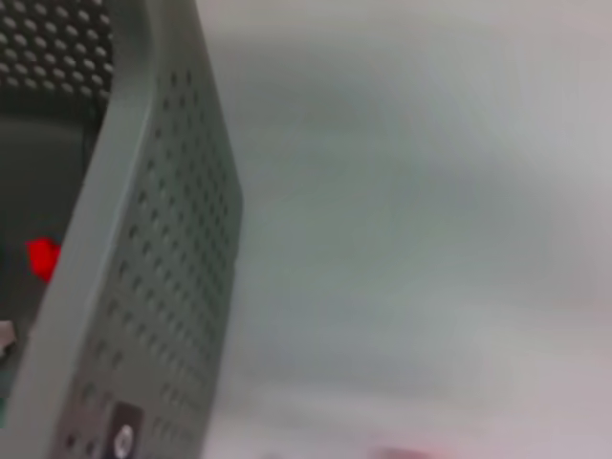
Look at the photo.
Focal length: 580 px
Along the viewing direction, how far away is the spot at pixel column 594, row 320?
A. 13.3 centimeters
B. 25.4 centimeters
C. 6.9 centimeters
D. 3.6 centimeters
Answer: B.
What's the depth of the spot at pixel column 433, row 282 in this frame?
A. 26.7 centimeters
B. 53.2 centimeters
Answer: A.
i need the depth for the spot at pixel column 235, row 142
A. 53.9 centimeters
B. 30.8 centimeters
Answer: B.
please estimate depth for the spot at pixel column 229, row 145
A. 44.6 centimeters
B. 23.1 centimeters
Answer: B.
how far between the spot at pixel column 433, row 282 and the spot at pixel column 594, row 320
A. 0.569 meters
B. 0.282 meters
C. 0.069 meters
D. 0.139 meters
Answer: C.
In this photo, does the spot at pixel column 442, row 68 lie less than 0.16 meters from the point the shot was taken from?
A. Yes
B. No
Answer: B.
